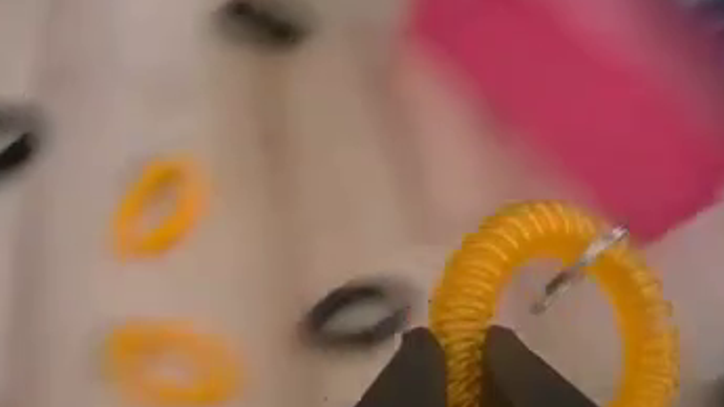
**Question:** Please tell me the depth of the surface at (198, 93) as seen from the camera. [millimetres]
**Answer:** 421 millimetres

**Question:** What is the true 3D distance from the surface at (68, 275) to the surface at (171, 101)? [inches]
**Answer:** 5.1 inches

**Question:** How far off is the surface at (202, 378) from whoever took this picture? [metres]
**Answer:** 0.315 metres

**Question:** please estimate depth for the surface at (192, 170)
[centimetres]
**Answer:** 38.5 centimetres

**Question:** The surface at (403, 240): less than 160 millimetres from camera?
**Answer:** No

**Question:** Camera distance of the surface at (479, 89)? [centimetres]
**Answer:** 47.4 centimetres

